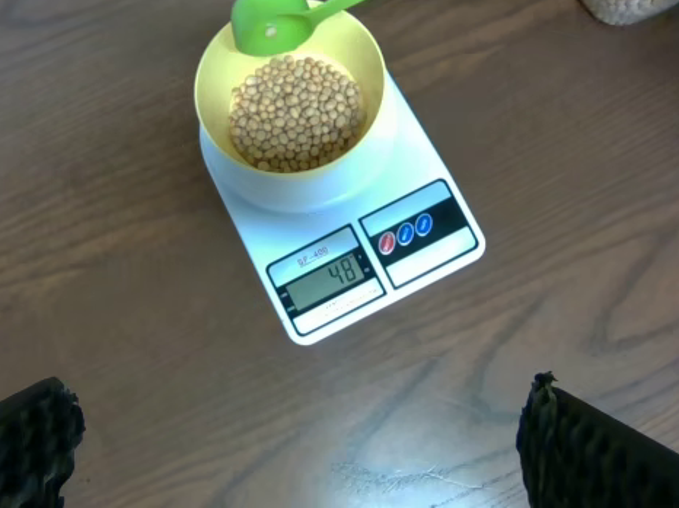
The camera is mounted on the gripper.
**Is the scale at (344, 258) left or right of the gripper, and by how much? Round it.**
Right by 0.03 metres

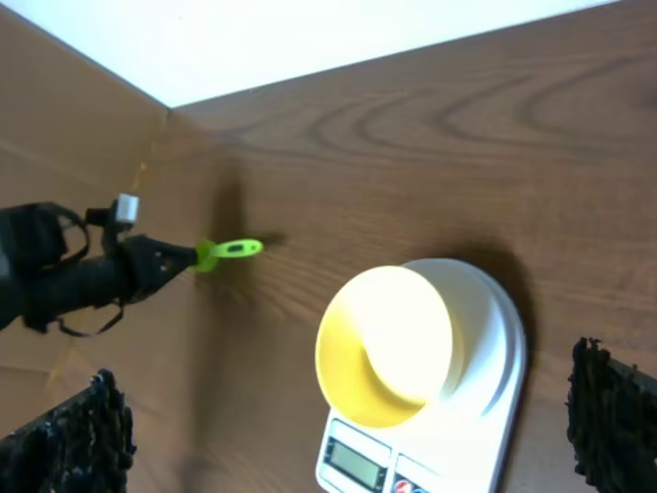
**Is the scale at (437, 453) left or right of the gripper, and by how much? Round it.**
Right by 0.08 metres

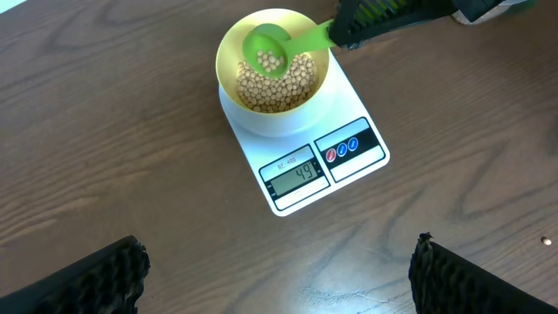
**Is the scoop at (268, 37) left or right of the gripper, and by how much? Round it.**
Left by 0.01 metres

